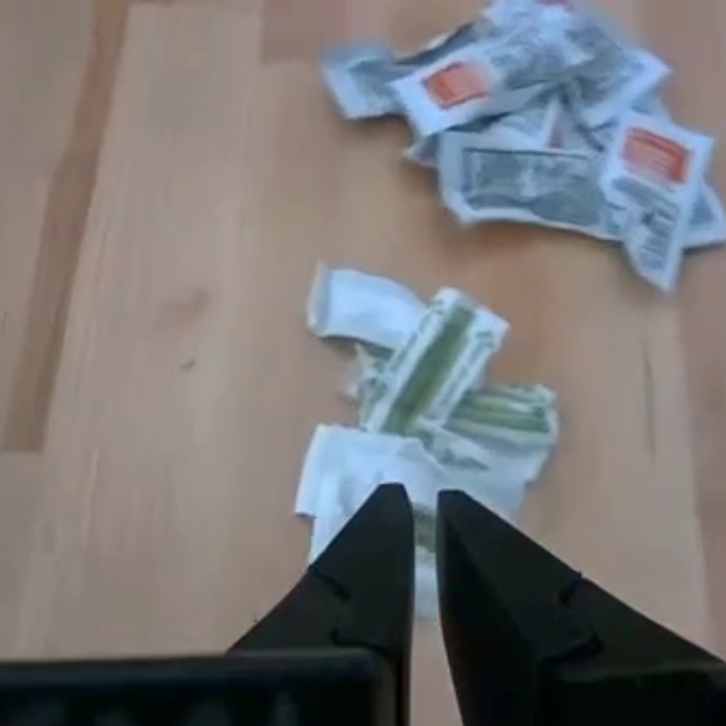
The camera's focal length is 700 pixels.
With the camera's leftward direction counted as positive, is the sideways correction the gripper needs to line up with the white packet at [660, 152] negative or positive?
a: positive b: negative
b

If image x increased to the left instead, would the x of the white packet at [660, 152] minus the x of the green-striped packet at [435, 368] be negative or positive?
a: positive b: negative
b

